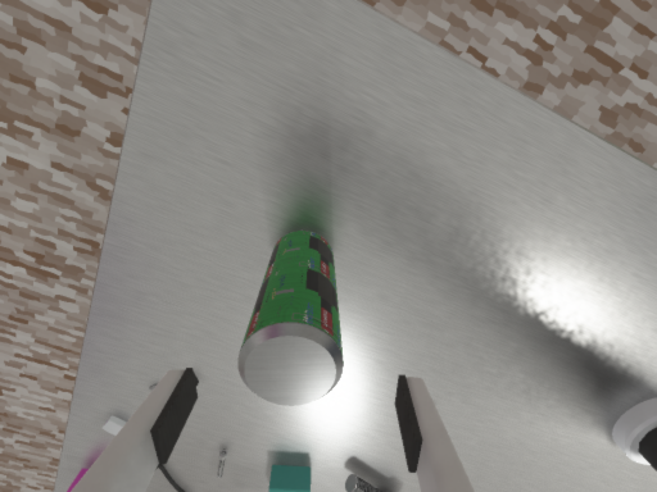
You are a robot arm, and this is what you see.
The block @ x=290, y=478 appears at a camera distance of 38 centimetres.
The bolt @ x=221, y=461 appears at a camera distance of 37 centimetres.
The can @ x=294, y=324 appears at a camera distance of 15 centimetres.
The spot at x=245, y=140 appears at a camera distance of 24 centimetres.
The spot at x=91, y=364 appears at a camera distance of 32 centimetres.
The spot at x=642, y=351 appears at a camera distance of 33 centimetres.
